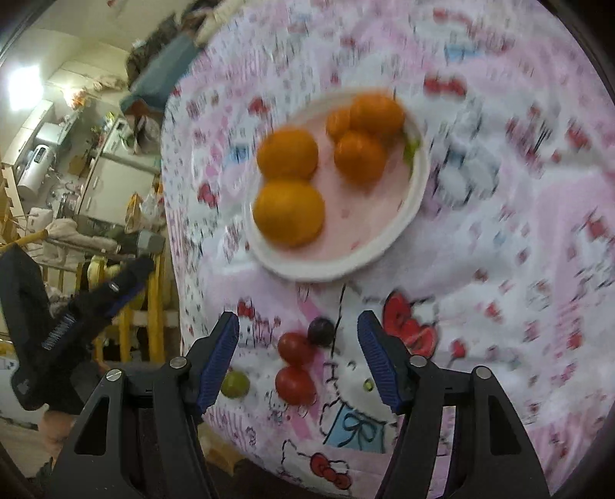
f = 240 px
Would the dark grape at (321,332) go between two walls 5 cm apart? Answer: Yes.
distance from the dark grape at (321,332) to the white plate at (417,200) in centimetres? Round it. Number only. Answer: 13
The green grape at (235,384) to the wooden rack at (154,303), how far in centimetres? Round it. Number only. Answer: 138
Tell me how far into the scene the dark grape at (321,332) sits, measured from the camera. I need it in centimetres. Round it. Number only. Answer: 19
